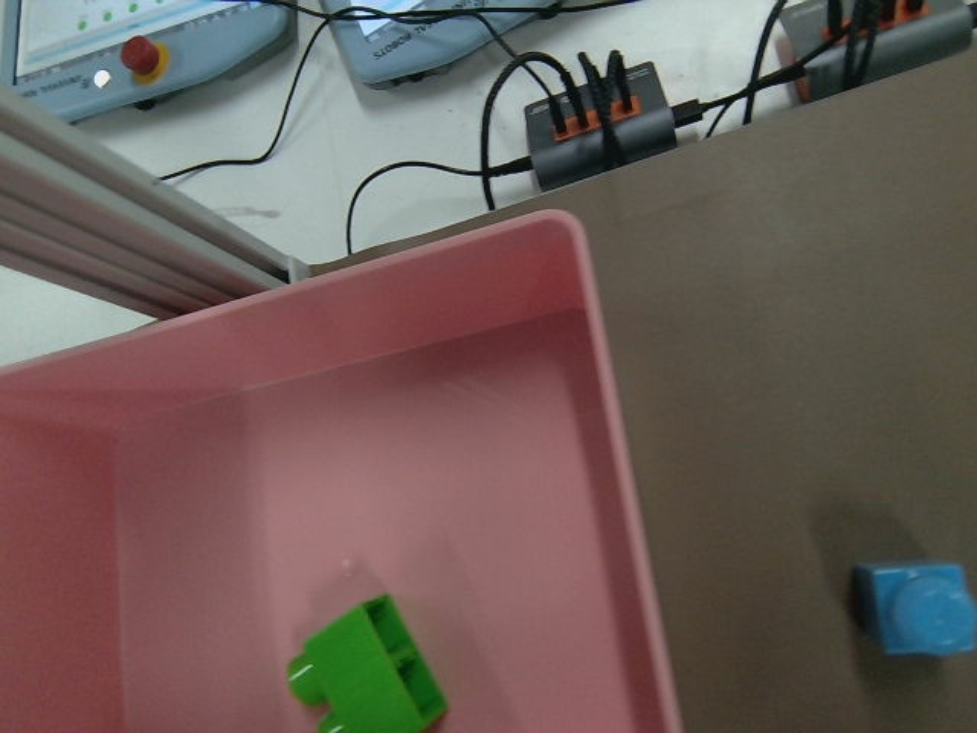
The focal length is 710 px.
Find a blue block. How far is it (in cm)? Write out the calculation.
Pixel: (918, 603)
Opposite edges: (915, 562), (915, 652)
Size in pixels = 652 - 562 = 90 px
Physical size ≈ 3.4 cm
Distance = focal length * physical size / size in pixels = 710 * 3.4 / 90 = 26.8 cm
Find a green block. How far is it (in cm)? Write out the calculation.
Pixel: (364, 668)
Opposite edges: (323, 703), (419, 653)
Size in pixels = sqrt((419 - 323)^2 + (703 - 653)^2) = 108 px
Physical size ≈ 4.9 cm
Distance = focal length * physical size / size in pixels = 710 * 4.9 / 108 = 32.2 cm
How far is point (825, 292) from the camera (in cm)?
33.5
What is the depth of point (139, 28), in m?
0.610
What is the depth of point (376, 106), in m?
0.562
